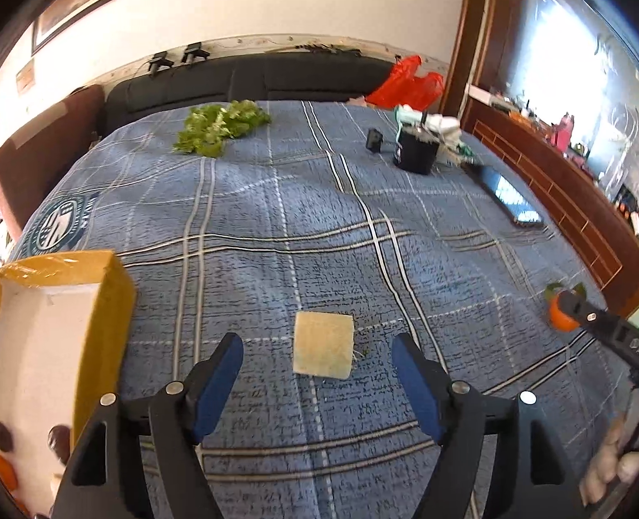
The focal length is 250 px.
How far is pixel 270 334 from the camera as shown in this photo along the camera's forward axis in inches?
5.87

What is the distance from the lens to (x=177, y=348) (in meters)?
0.133

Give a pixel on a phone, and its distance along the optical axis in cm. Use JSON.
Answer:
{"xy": [512, 199], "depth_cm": 28.4}

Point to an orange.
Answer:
[559, 315]

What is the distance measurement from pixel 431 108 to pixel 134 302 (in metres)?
1.760

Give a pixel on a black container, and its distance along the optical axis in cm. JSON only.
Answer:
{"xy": [415, 156], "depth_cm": 28.8}

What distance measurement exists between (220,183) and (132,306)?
0.501 feet

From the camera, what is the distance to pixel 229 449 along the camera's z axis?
0.327ft

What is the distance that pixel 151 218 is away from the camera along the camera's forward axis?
0.199 meters

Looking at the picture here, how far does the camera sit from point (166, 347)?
0.133 meters

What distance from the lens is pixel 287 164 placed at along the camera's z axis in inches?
11.01

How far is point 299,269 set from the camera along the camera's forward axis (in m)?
0.181

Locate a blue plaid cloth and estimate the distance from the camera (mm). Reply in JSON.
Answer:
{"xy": [278, 223], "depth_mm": 214}

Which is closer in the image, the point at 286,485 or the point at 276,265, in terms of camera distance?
the point at 286,485

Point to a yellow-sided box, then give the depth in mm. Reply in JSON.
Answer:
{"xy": [110, 305], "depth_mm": 115}

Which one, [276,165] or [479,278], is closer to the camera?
[479,278]

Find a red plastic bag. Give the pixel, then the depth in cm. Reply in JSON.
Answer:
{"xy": [405, 86], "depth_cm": 82.6}

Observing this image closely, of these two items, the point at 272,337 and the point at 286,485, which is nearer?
the point at 286,485

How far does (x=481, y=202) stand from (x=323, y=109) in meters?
0.343

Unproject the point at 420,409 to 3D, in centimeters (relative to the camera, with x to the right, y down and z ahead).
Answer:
(3.5, 5.2, 7.1)

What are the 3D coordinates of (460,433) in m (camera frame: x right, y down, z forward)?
(0.038, 0.046, 0.048)

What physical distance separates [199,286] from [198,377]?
4.13 inches

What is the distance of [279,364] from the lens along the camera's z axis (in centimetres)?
13.7
